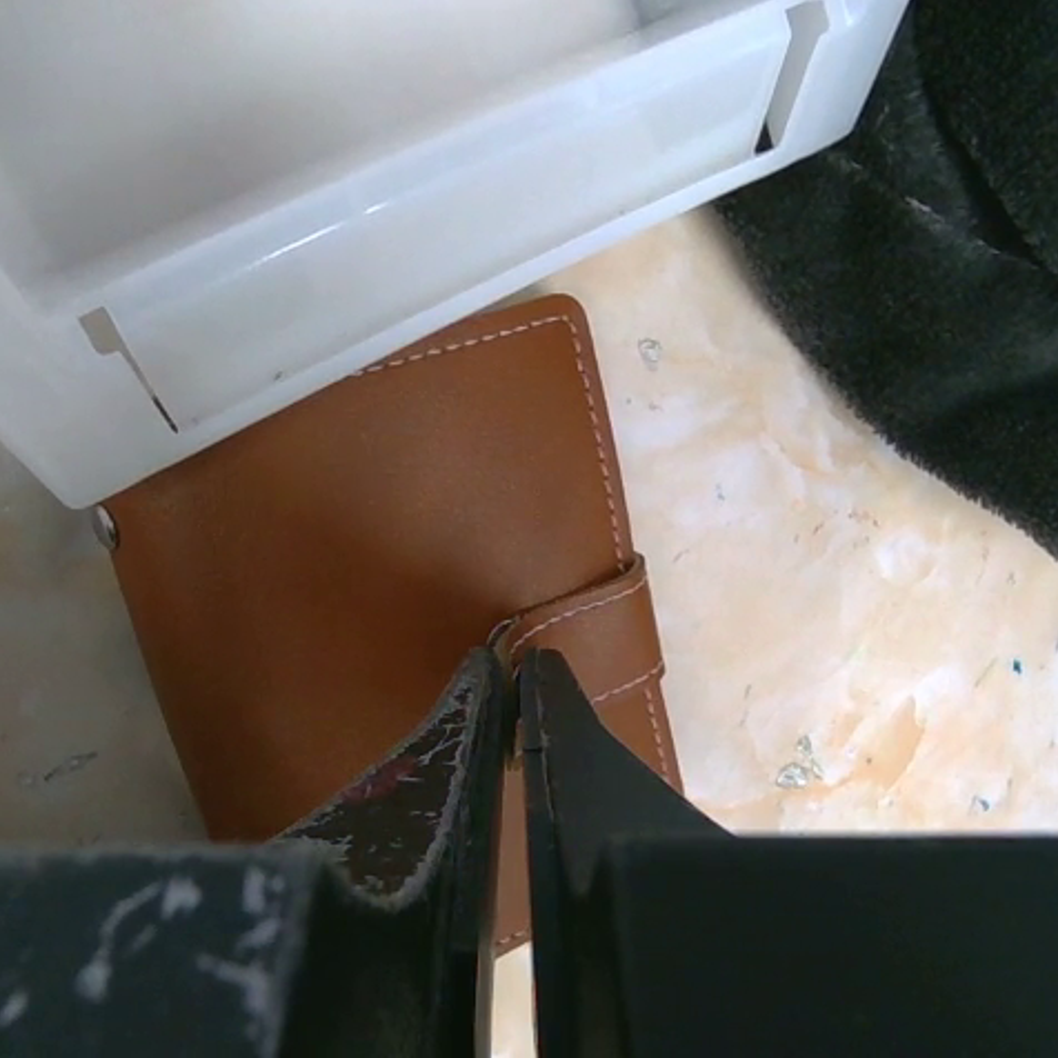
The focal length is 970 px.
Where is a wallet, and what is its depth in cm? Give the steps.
Position in the image: (394, 523)
Edges: (142, 656), (630, 537)
Span in pixels = √((630 − 142)² + (656 − 537)²) = 502 px
Actual span ≈ 7.8 cm
Distance = focal length × actual span ÷ span in pixels = 970 × 7.8 ÷ 502 = 15.1 cm
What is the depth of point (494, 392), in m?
0.15
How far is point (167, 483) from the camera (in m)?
0.14
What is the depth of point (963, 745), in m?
0.22
